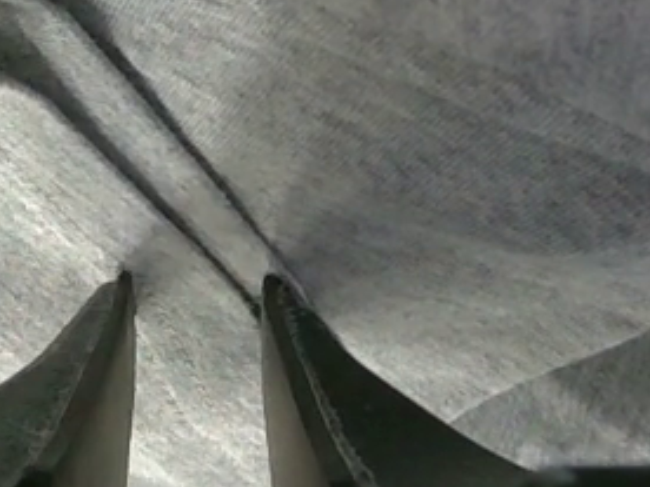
The range from the camera to the point at x=648, y=81 is nine centimetres.
The range from the camera to the point at x=85, y=337 is eleven centimetres.
The range from the camera to the point at x=500, y=377 is fifteen centimetres.
The range from the camera to the point at x=533, y=408 is fifteen centimetres.
The range from the camera to the point at x=154, y=1 is ten centimetres.
The range from the camera to the point at x=641, y=267 is eleven centimetres.
The estimated depth of the point at x=215, y=36 from the camera is eleven centimetres.
